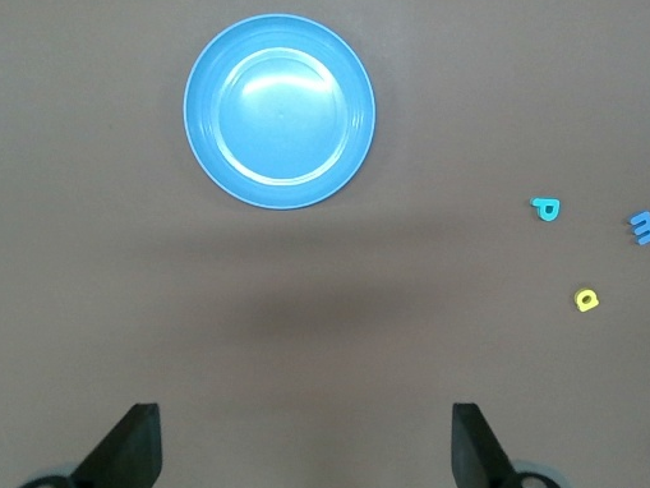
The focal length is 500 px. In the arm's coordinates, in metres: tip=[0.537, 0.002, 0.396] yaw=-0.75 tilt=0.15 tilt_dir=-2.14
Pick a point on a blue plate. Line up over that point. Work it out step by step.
Blue plate: pixel (280, 111)
Going straight down, the gripper lands at: (318, 203)
Error right in the image ≈ -0.039 m
Error up in the image ≈ 0.096 m
Image right, in the arm's axes = (cos(yaw), sin(yaw)) = (cos(-0.75), sin(-0.75)) = (0.732, -0.682)
Image up, in the arm's axes = (-sin(yaw), cos(yaw)) = (0.682, 0.732)
Move = error right × image right + error up × image up = -0.039 × (0.732, -0.682) + 0.096 × (0.682, 0.732) = (0.037, 0.097) m
Target = tip + move = (0.537, 0.002) + (0.037, 0.097) = (0.574, 0.099) m
Length of the move = √(0.037² + 0.097²) = 0.104 m
Lined up to begin with (within 0.02 m)? 0.104 ≥ 0.02, so no
